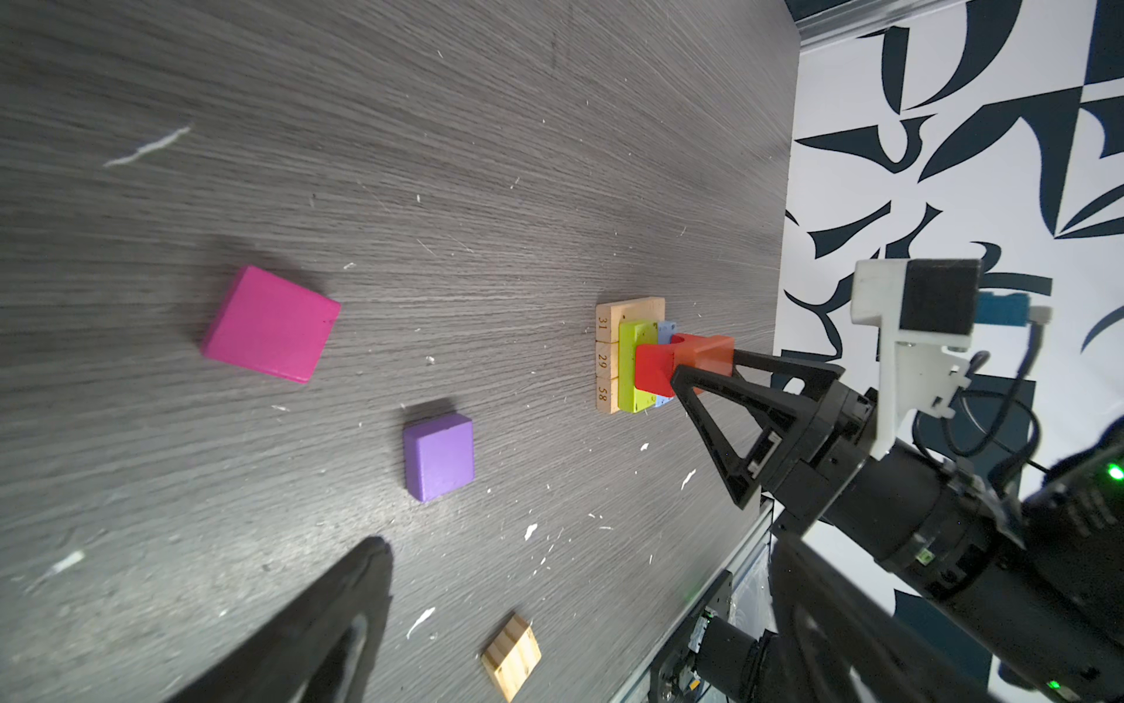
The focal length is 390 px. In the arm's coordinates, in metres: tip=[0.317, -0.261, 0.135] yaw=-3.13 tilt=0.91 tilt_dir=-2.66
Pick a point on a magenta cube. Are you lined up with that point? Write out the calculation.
Magenta cube: pixel (271, 328)
Going straight down, the gripper lands at: (367, 442)
Gap right in the image ≈ -0.034 m
Gap up in the image ≈ 0.050 m
Image right, in the arm's axes = (cos(yaw), sin(yaw)) = (cos(-3.13), sin(-3.13)) = (-1.000, -0.012)
Image up, in the arm's axes = (-sin(yaw), cos(yaw)) = (0.012, -1.000)
Move = gap right × image right + gap up × image up = -0.034 × (-1.000, -0.012) + 0.050 × (0.012, -1.000) = (0.035, -0.050) m
Goal = tip + move = (0.317, -0.261) + (0.035, -0.050) = (0.352, -0.311) m
Length of the move = √(0.035² + (-0.050)²) = 0.061 m
Lined up (within 0.02 m)? 0.061 ≥ 0.02, so no
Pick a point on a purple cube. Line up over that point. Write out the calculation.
Purple cube: pixel (439, 452)
Going straight down, the gripper lands at: (367, 442)
Gap right in the image ≈ 0.025 m
Gap up in the image ≈ -0.007 m
Image right, in the arm's axes = (cos(yaw), sin(yaw)) = (cos(-3.13), sin(-3.13)) = (-1.000, -0.012)
Image up, in the arm's axes = (-sin(yaw), cos(yaw)) = (0.012, -1.000)
Move = gap right × image right + gap up × image up = 0.025 × (-1.000, -0.012) + (-0.007) × (0.012, -1.000) = (-0.025, 0.007) m
Goal = tip + move = (0.317, -0.261) + (-0.025, 0.007) = (0.292, -0.254) m
Length of the move = √((-0.025)² + 0.007²) = 0.026 m
Lined up already (within 0.02 m)? 0.026 ≥ 0.02, so no
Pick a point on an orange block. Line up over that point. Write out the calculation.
Orange block: pixel (704, 352)
Going straight down, the gripper lands at: (367, 442)
Gap right in the image ≈ 0.176 m
Gap up in the image ≈ 0.025 m
Image right, in the arm's axes = (cos(yaw), sin(yaw)) = (cos(-3.13), sin(-3.13)) = (-1.000, -0.012)
Image up, in the arm's axes = (-sin(yaw), cos(yaw)) = (0.012, -1.000)
Move = gap right × image right + gap up × image up = 0.176 × (-1.000, -0.012) + 0.025 × (0.012, -1.000) = (-0.176, -0.027) m
Goal = tip + move = (0.317, -0.261) + (-0.176, -0.027) = (0.141, -0.288) m
Length of the move = √((-0.176)² + (-0.027)²) = 0.178 m
Lined up already (within 0.02 m)? 0.178 ≥ 0.02, so no
